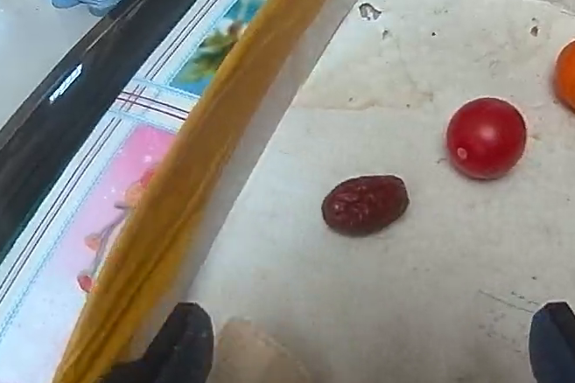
- If I drag the red tomato @ (487, 136) straight away from the dark date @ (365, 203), which way does it move in the image, left or right?
- right
- If a scanner read this picture from top to bottom, which of the dark date or the red tomato @ (487, 136) would get scanned first?
- the red tomato
- Suppose the arm on whichever side of the frame is closer handles the red tomato @ (487, 136). Is that the right-side arm?
- yes
